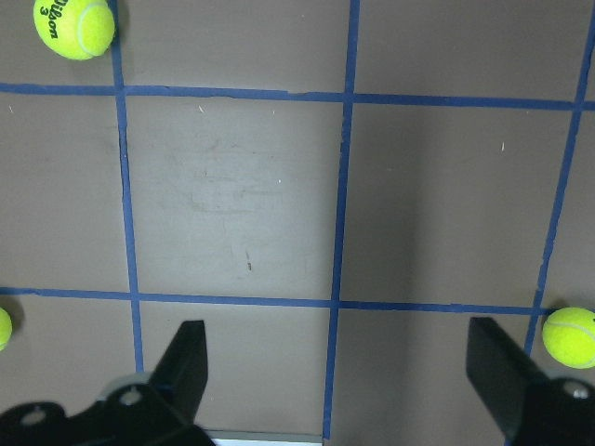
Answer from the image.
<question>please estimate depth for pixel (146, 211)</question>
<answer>approx. 0.488 m</answer>
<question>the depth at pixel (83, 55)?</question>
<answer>approx. 0.405 m</answer>
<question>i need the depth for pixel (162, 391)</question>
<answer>approx. 0.108 m</answer>
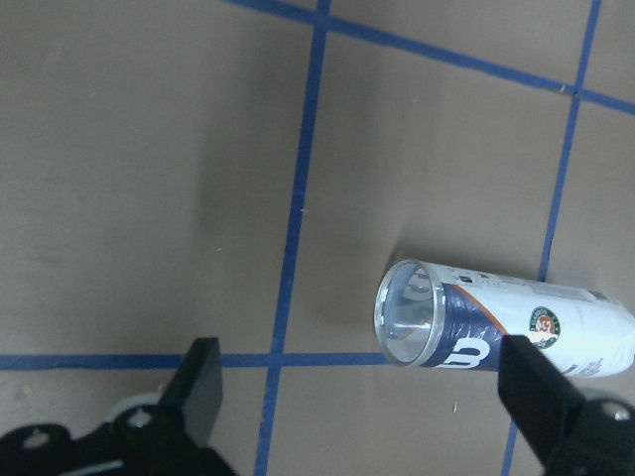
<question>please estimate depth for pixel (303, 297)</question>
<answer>approx. 0.338 m</answer>
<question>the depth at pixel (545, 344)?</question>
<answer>approx. 0.328 m</answer>
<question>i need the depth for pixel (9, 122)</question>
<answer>approx. 0.261 m</answer>
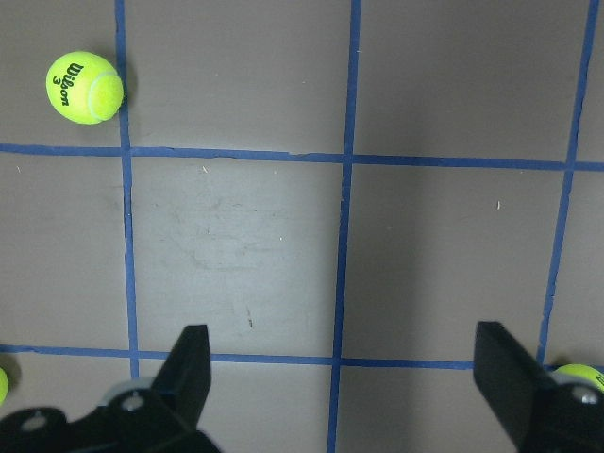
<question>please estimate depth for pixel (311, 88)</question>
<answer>approx. 0.458 m</answer>
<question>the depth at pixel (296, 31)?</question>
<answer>approx. 0.447 m</answer>
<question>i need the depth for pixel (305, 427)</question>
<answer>approx. 0.537 m</answer>
